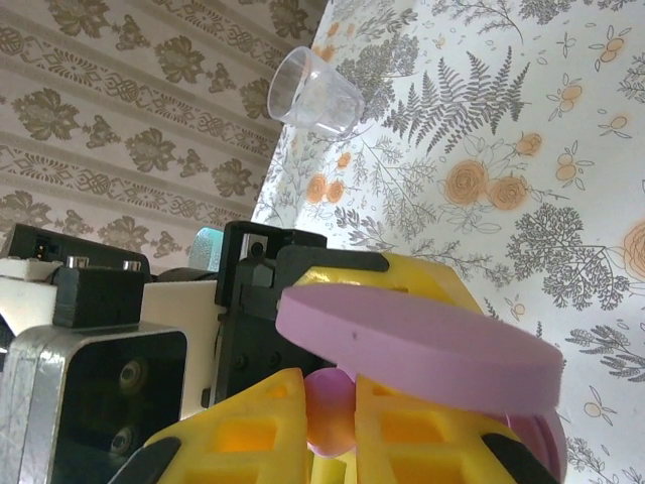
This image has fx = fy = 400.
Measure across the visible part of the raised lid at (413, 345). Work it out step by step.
Real size ≈ 5.3 cm
Opposite edges: (280, 309), (560, 385)
Size in the image = √((560 - 280)² + (385 - 309)²) = 290 px
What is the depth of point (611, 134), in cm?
26.0
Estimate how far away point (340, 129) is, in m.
0.474
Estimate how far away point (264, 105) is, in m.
0.673
